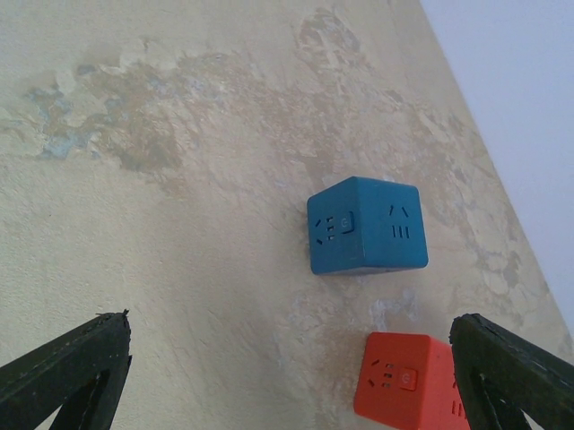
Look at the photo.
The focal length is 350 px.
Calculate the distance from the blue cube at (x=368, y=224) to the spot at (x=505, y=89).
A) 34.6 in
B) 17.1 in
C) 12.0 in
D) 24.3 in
C) 12.0 in
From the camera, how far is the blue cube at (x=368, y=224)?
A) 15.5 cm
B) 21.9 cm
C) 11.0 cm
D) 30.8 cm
B) 21.9 cm
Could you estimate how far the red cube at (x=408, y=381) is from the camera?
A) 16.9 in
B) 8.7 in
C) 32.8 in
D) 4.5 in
B) 8.7 in
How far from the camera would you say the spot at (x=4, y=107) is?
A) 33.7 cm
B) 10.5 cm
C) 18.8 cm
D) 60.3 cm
C) 18.8 cm
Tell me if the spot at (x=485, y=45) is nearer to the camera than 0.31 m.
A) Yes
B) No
B) No
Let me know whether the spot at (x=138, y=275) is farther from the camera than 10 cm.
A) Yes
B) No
A) Yes
